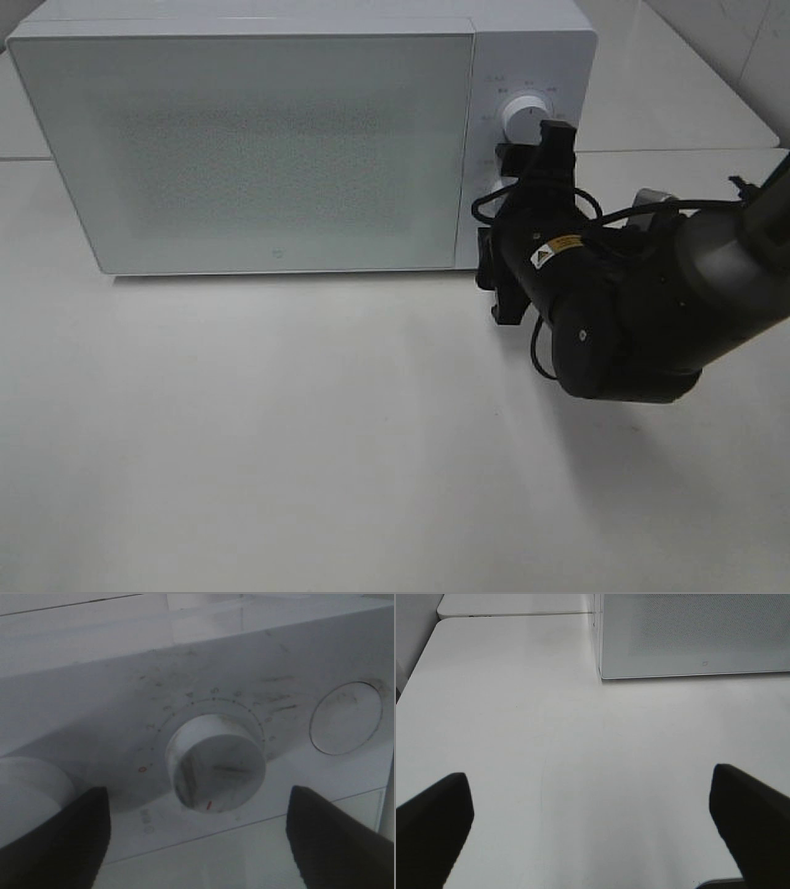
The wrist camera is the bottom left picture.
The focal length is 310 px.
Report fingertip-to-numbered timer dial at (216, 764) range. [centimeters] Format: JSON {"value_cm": 2.0}
